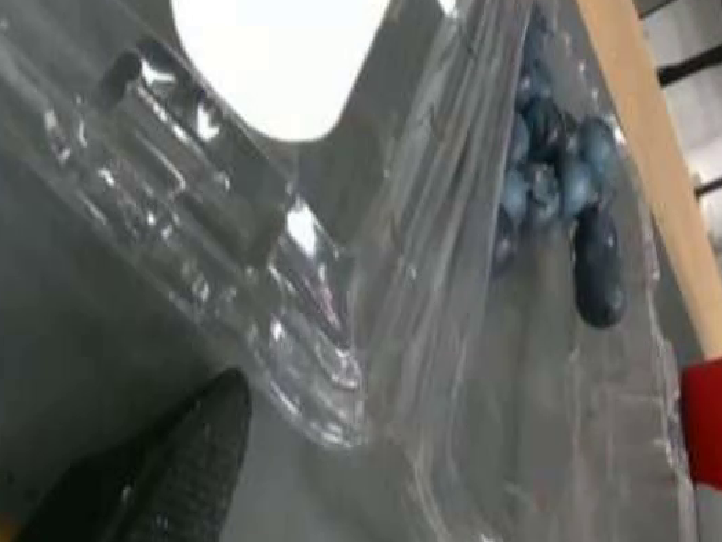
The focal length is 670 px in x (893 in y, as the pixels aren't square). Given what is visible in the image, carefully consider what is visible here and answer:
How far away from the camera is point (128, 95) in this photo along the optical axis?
128 mm

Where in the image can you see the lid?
(219, 83)

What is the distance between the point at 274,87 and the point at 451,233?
3.60 inches

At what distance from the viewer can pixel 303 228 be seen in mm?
154

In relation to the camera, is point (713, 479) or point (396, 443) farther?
point (713, 479)

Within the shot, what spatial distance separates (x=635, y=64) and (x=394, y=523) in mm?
532

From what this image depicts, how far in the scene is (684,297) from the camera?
20.84 inches

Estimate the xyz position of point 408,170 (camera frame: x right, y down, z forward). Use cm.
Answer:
(1.4, -2.1, 19.2)

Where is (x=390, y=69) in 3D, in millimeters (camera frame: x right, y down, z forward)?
(9, -44, 197)

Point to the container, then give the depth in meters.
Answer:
(578, 495), 0.244 meters

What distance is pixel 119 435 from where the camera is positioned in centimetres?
11.2

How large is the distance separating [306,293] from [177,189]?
0.106ft

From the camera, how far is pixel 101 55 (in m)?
0.12

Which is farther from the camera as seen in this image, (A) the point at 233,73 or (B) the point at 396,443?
(B) the point at 396,443

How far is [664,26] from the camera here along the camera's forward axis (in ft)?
8.10

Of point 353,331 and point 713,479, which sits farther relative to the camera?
point 713,479

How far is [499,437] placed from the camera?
206 mm

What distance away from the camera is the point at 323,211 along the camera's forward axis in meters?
0.16

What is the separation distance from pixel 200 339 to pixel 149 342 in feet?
0.03
